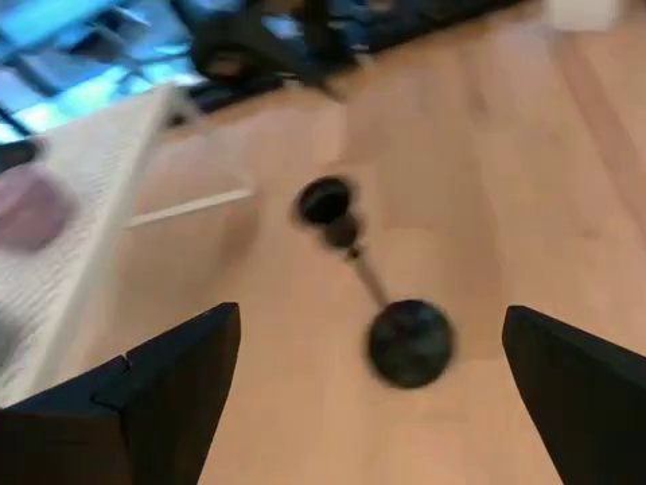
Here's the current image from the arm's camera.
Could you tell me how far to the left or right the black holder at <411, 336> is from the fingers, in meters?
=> Right 0.048 meters.
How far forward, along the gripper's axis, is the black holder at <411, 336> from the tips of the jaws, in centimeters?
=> Around 18.0 centimeters.
